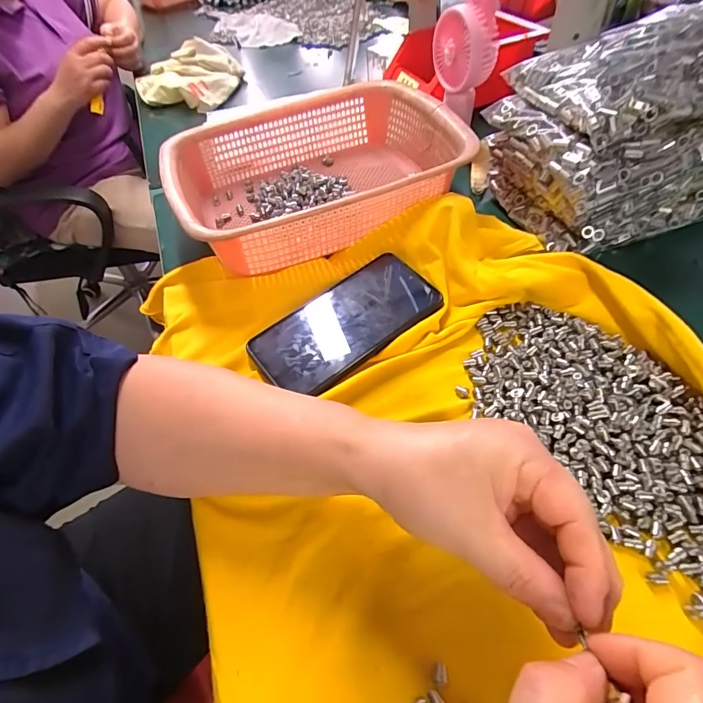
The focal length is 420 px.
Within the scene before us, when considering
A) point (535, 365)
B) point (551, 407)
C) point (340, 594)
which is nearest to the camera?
point (340, 594)

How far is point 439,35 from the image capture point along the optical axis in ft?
1.494

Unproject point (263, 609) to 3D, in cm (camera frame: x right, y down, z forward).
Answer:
(-5.2, 15.2, 24.0)

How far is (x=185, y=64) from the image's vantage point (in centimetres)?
75.6

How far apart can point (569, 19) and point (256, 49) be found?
723 millimetres

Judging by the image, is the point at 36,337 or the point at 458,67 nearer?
the point at 36,337

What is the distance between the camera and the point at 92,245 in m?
0.984

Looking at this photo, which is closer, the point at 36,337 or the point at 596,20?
the point at 36,337

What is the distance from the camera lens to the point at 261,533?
265mm

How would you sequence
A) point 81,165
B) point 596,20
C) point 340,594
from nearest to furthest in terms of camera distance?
point 340,594 → point 596,20 → point 81,165

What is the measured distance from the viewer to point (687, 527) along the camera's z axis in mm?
258

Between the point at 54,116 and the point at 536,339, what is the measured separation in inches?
35.86

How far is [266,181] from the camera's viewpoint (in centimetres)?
49.2

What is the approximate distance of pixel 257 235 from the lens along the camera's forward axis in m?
0.363

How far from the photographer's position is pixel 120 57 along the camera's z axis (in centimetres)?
79.6

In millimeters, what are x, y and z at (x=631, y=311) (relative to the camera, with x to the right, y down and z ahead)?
(215, -30, 334)

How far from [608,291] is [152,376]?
34.9cm

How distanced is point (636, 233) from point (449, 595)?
369 mm

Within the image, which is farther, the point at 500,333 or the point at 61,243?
the point at 61,243

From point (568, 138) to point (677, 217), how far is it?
158 millimetres

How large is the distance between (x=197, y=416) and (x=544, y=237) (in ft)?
1.153

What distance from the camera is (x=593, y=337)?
336mm

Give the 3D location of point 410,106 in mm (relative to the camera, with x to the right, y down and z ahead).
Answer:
(65, -277, 479)
